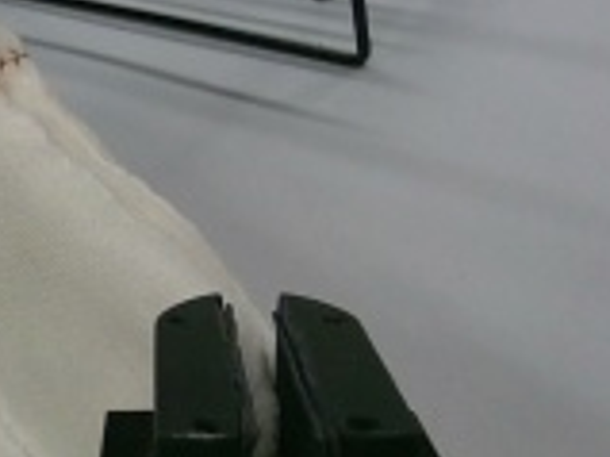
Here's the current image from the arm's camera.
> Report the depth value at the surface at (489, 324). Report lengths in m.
approximately 0.204 m
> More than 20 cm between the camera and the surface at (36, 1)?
yes
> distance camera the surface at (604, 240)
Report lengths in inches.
approximately 8.6 in
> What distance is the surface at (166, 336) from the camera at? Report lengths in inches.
approximately 3.7 in
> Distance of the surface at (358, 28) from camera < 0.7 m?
yes
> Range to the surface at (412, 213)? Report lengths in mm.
approximately 233 mm
